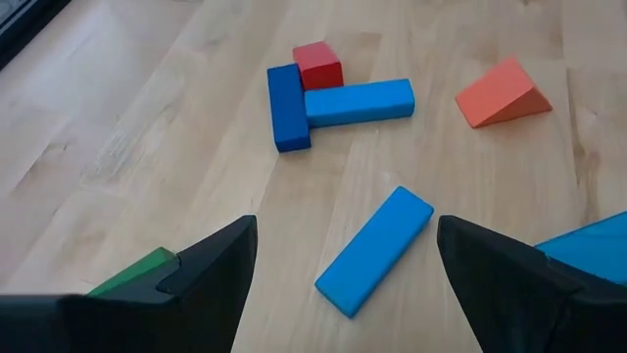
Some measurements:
Say which is nearer to the lens: the light blue bar at x=375, y=251 or the red cube. Answer in JSON.
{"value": "light blue bar"}
Edge to edge, how wide is the dark blue bar at x=287, y=108? Answer in mm. Answer in JSON.
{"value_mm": 25}
How far is it from the light blue bar at x=375, y=251 over to the dark blue bar at x=287, y=108? Answer in mm. Answer in JSON.
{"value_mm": 117}
I'd like the distance from the camera to the orange wedge. Answer in mm. Answer in JSON.
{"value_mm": 207}
